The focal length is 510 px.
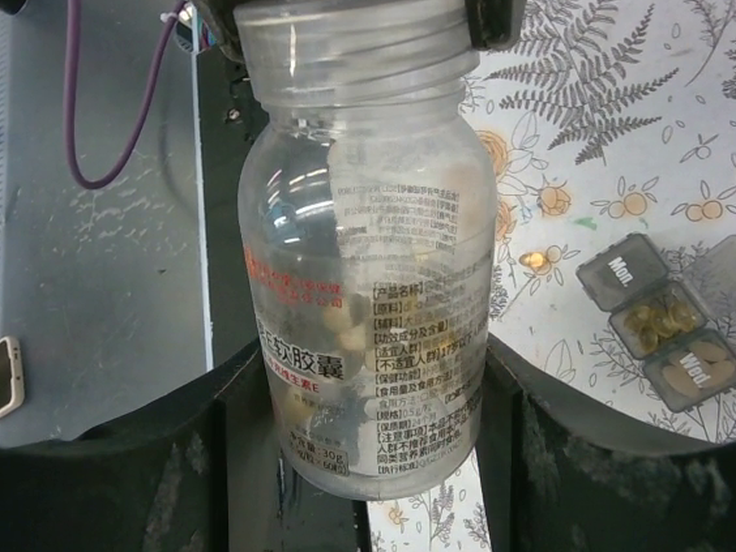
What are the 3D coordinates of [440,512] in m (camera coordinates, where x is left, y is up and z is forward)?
(-0.045, -0.146, 0.313)

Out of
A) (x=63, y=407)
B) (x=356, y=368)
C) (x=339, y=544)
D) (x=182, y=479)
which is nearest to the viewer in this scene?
(x=182, y=479)

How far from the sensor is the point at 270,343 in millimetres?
100

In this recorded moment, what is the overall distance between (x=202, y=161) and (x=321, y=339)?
0.411 meters

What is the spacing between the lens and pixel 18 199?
61.9 centimetres

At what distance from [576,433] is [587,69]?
290mm

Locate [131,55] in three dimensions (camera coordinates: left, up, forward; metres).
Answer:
(0.251, 0.234, 0.543)

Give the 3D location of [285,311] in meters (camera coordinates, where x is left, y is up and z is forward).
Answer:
(0.015, -0.006, 0.091)

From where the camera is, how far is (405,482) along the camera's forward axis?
10.7cm

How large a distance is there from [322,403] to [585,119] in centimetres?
27.0

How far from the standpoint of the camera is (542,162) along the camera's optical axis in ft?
1.012

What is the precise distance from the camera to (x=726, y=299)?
223 millimetres

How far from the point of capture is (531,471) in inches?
3.27

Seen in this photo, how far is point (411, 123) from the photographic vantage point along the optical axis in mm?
78

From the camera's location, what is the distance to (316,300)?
0.087 m

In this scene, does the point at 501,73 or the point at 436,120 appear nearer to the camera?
the point at 436,120

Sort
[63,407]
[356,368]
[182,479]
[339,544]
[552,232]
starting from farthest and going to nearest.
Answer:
[63,407]
[339,544]
[552,232]
[356,368]
[182,479]

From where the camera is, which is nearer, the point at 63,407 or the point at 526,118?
the point at 526,118

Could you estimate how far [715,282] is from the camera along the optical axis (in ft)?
0.739

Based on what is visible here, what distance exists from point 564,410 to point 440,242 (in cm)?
3.5

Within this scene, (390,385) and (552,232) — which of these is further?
(552,232)

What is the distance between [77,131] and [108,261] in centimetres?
17.5

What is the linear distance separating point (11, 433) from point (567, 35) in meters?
0.657
